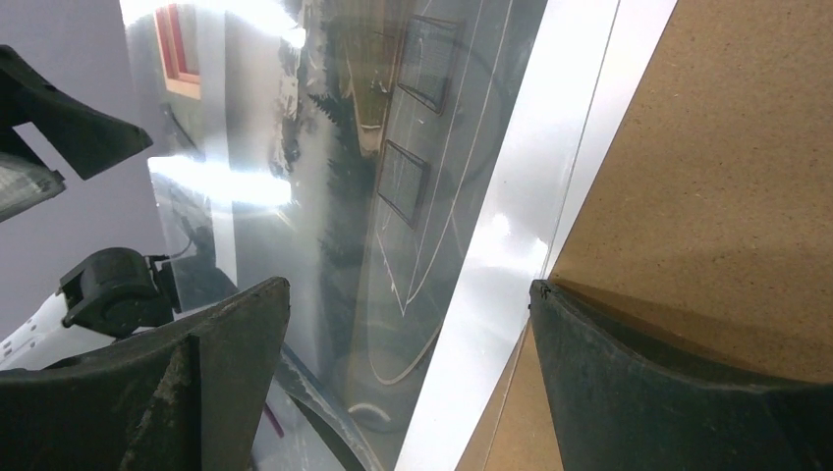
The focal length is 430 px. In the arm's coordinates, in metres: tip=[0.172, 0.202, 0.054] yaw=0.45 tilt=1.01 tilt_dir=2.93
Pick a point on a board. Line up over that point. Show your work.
Board: pixel (727, 147)
Going straight down, the gripper lands at: (477, 263)
Gap right in the image: about 0.076 m
Gap up in the image: about 0.053 m
Image right, in the arm's axes = (cos(yaw), sin(yaw)) = (cos(0.45), sin(0.45)) = (0.900, 0.435)
Image up, in the arm's axes = (-sin(yaw), cos(yaw)) = (-0.435, 0.900)
Move = gap right * image right + gap up * image up = 0.076 * (0.900, 0.435) + 0.053 * (-0.435, 0.900) = (0.045, 0.081) m
Goal = tip + move = (0.172, 0.202) + (0.045, 0.081) = (0.217, 0.283) m
Length of the move = sqrt(0.045^2 + 0.081^2) = 0.093 m
Already lined up (within 0.02 m)? 0.093 >= 0.02, so no
